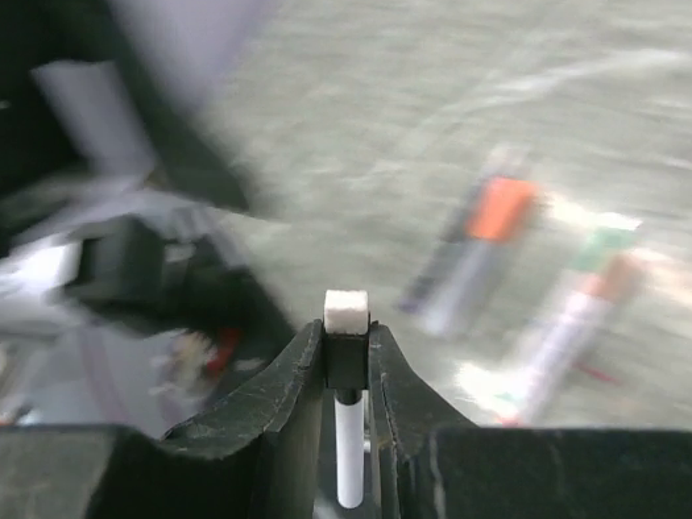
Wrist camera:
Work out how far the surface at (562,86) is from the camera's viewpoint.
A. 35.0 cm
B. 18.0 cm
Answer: A.
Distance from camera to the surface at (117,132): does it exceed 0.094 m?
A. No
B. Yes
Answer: B.
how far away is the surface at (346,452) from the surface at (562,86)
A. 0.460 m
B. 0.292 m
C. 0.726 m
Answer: B.
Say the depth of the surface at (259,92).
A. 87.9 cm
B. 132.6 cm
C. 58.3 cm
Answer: C.
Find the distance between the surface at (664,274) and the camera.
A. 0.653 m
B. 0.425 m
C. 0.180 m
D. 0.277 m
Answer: D.
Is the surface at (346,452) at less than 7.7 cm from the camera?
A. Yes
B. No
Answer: B.
